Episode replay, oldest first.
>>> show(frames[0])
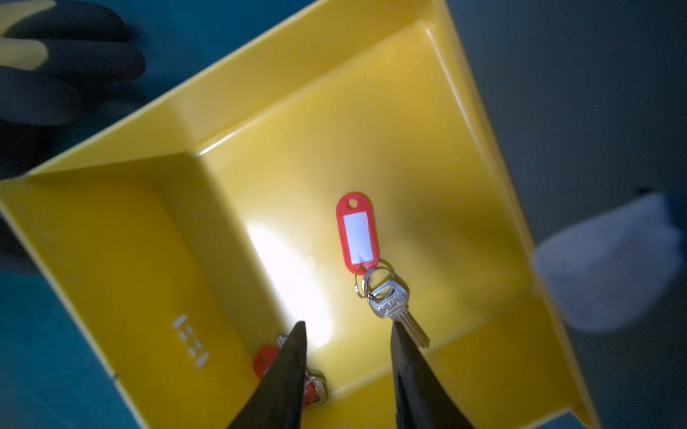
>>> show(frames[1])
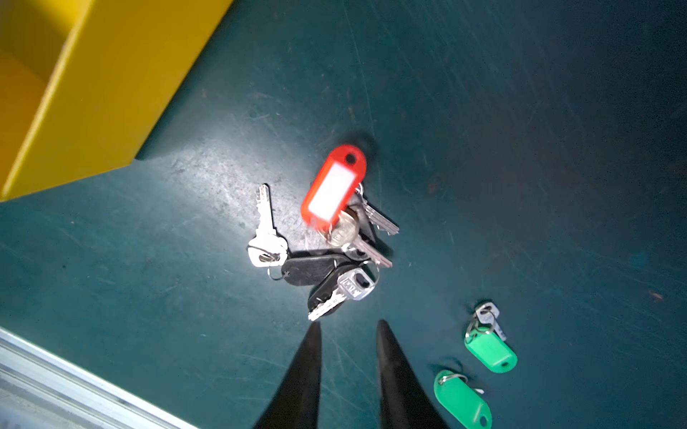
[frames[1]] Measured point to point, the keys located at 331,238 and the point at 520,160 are 12 cm apart.
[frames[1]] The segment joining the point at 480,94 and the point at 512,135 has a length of 3 cm.
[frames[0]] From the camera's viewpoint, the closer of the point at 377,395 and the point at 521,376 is the point at 521,376.
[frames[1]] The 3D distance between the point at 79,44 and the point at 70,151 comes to 5 cm.
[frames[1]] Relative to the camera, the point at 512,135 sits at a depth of 14 cm.
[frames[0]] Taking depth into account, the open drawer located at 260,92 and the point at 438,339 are 18 cm apart.
